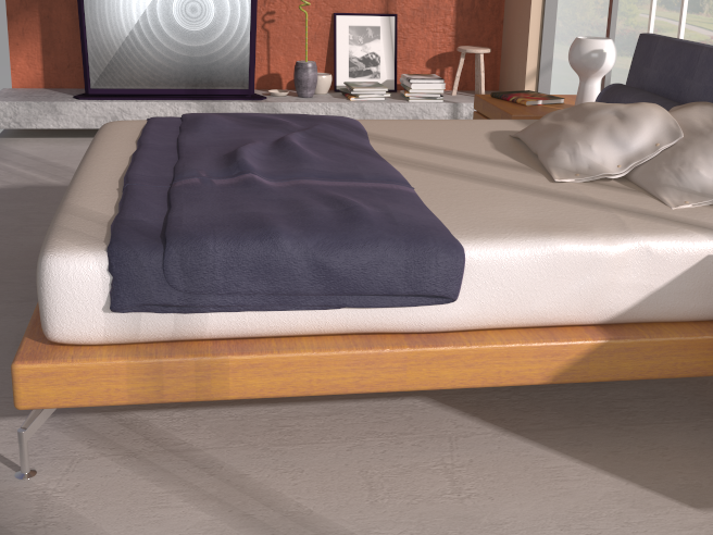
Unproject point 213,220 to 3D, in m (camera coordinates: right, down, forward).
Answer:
(-0.37, -0.12, 2.50)

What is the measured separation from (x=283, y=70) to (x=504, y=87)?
1630 millimetres

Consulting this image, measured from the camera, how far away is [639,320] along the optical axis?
2.66 m

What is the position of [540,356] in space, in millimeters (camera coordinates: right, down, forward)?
(487, 233, 2553)

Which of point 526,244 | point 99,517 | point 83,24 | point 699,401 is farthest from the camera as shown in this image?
point 83,24

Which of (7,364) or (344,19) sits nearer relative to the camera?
(7,364)

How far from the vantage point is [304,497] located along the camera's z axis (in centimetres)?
237

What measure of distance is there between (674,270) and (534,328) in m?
0.41

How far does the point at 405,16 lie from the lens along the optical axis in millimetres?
6898

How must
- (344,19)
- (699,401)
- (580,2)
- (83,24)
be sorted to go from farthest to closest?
(580,2) > (344,19) > (83,24) > (699,401)

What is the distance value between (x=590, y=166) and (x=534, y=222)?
2.03ft

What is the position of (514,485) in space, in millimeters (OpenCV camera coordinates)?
(398, 548, 2445)

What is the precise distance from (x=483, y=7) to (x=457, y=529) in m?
5.38

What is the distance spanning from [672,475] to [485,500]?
522mm

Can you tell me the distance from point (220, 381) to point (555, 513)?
88cm

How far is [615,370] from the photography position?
2.60 m

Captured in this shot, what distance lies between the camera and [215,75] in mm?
6346

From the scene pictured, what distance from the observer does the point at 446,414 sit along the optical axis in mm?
2798

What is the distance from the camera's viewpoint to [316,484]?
2427 millimetres

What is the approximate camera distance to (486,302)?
2545mm

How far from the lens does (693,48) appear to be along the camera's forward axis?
3.75 m

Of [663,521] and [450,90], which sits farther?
[450,90]

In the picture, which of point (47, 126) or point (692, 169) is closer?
point (692, 169)
